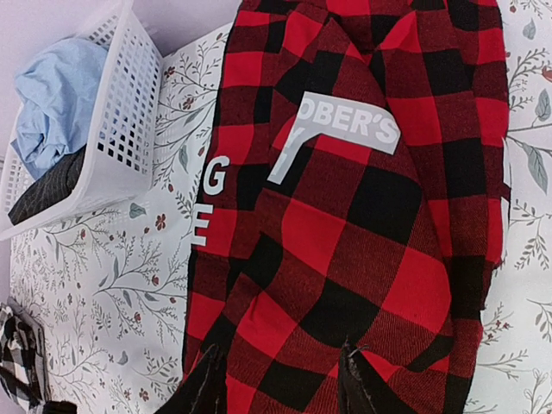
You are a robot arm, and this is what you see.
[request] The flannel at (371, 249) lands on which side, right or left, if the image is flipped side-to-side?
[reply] left
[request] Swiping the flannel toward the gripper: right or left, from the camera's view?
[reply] left
